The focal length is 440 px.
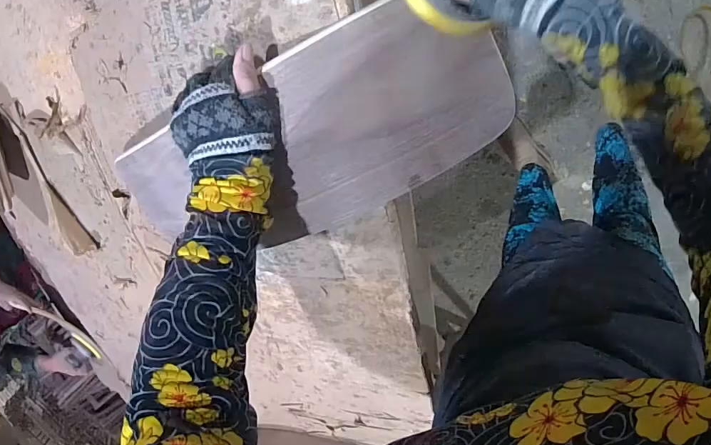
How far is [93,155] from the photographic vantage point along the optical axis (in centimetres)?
59.1

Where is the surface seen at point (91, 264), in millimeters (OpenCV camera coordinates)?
(-556, 100, 805)

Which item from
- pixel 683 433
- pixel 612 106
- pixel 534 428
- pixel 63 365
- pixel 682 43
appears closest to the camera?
pixel 683 433

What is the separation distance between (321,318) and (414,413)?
0.795ft

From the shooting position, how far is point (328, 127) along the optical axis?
0.397m

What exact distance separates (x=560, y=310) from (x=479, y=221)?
832 millimetres

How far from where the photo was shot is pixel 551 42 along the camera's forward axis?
27.7cm

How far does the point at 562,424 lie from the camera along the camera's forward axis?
240 millimetres

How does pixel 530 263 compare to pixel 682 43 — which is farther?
pixel 682 43

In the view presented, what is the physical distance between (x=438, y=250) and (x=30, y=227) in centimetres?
123.5

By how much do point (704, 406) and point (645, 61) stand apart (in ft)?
0.762

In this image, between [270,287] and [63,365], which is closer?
[270,287]

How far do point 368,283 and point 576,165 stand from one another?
2.920 ft

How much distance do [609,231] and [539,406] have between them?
0.540 m

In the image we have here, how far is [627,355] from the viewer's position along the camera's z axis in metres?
0.409

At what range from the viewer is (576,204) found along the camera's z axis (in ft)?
3.840

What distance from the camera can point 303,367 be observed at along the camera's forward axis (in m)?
0.706

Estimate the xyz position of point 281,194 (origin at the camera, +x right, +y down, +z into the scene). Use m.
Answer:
(-0.074, -0.027, 0.440)

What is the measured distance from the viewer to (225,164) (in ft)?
1.225

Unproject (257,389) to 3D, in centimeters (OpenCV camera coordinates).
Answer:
(-20.0, 33.7, 82.6)

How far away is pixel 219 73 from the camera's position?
354 mm

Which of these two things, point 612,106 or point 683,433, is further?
point 612,106

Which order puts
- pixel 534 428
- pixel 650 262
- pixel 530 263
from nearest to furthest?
pixel 534 428
pixel 650 262
pixel 530 263
